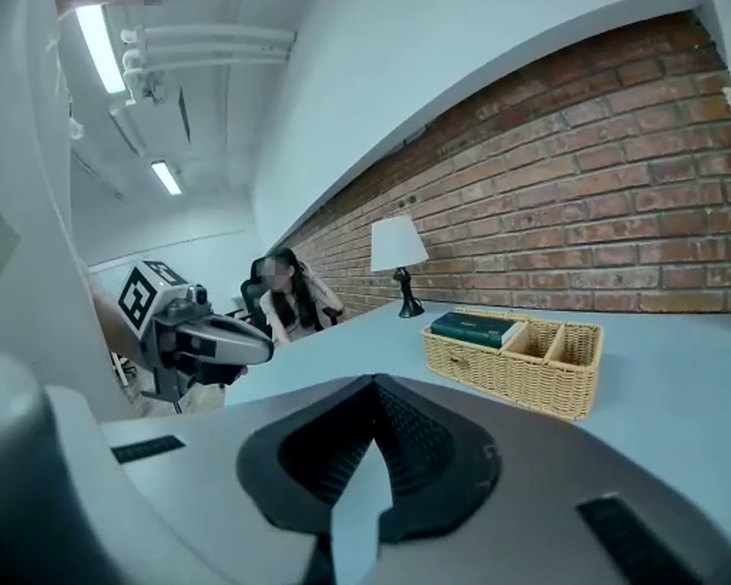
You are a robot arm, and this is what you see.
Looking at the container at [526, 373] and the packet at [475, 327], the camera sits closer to the container.
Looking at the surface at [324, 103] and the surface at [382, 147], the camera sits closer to the surface at [382, 147].
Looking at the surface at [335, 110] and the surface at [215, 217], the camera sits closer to the surface at [335, 110].
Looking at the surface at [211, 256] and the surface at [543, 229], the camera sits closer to the surface at [543, 229].
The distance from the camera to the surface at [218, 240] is 159.8in.
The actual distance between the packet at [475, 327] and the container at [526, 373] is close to 5.5in.
